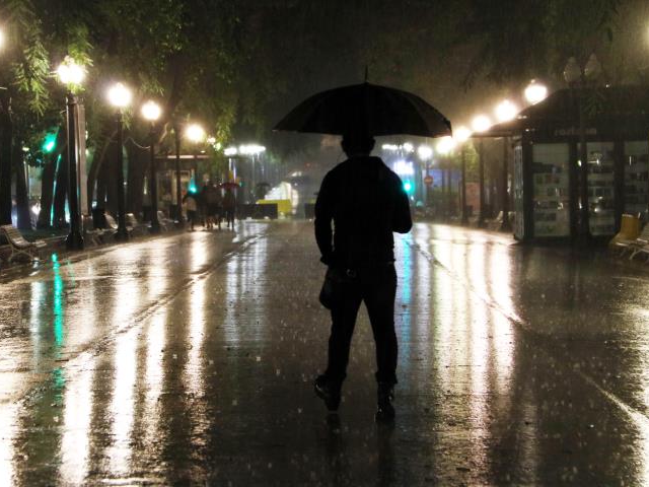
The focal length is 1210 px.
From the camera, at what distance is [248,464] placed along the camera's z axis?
669cm

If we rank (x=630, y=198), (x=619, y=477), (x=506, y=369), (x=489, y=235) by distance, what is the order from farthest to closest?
(x=489, y=235) → (x=630, y=198) → (x=506, y=369) → (x=619, y=477)

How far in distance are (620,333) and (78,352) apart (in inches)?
218

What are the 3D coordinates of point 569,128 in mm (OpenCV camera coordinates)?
(6470, -3041, 32010)

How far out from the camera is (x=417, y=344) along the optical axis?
38.6 feet

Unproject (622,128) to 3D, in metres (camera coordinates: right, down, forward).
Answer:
(7.80, -3.02, 31.76)

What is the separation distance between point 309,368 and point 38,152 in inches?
1730

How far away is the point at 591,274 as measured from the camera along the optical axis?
21.3 m

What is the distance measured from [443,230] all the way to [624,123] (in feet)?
51.7

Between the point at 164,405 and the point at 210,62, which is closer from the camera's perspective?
the point at 164,405

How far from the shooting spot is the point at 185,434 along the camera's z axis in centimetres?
748

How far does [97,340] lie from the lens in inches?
484

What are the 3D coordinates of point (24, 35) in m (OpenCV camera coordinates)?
(-5.41, -3.76, 21.91)

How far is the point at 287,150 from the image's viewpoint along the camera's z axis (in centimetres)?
6538

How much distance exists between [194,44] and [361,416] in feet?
59.3

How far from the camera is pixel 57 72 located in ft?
97.9

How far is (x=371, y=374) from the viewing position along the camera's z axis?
32.4 feet

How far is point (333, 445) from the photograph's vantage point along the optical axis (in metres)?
7.14

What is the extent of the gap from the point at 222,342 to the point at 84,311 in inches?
150

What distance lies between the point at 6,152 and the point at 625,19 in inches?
997

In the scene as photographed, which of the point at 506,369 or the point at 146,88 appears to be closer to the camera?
the point at 506,369

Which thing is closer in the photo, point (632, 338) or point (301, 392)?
point (301, 392)

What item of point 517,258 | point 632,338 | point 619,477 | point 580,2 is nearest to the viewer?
point 619,477
